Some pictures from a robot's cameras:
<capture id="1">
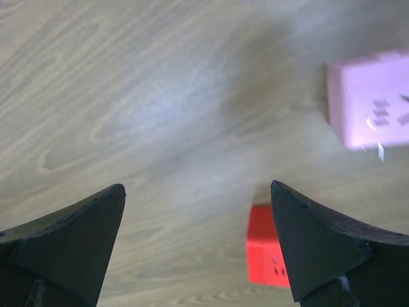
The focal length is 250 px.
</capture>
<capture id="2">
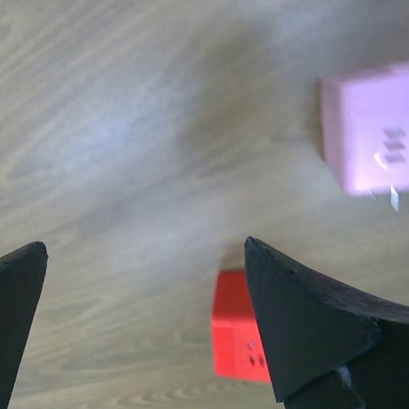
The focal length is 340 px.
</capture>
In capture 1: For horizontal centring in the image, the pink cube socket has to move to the left.
